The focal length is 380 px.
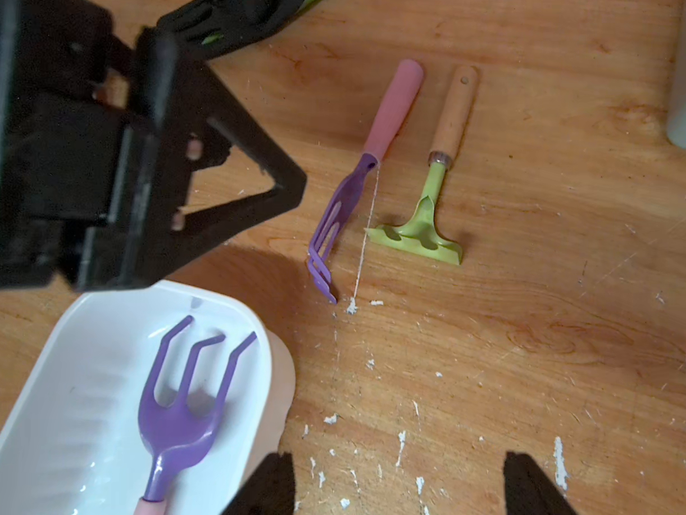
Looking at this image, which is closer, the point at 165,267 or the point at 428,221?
the point at 165,267

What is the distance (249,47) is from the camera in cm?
43.6

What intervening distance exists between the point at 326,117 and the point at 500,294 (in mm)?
226

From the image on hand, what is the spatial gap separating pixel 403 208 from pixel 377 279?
0.061 m

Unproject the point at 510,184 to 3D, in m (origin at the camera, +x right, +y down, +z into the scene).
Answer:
(0.139, -0.056, 0.292)

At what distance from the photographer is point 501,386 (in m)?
0.245

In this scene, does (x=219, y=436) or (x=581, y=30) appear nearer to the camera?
(x=219, y=436)

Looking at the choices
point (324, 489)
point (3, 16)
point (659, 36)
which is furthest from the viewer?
point (659, 36)

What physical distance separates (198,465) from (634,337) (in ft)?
1.047

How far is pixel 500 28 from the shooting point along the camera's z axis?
0.347 metres

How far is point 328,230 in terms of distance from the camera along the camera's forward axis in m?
0.318

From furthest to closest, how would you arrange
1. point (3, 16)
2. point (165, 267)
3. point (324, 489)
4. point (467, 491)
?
point (324, 489), point (467, 491), point (165, 267), point (3, 16)

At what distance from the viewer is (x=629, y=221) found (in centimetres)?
25.2

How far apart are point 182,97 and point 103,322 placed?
0.235m

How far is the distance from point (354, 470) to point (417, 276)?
0.136 meters

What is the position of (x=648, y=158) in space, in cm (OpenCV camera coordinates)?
(24.2, -7.3, 26.2)

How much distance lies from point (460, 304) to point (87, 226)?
0.738 feet

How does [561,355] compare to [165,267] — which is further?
[561,355]

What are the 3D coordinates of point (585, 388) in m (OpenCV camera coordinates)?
(0.162, 0.082, 0.228)

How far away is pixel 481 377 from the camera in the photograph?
0.825ft

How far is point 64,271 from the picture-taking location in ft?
0.388

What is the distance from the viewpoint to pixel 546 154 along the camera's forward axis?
29.0 cm

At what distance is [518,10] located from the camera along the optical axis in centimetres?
34.8
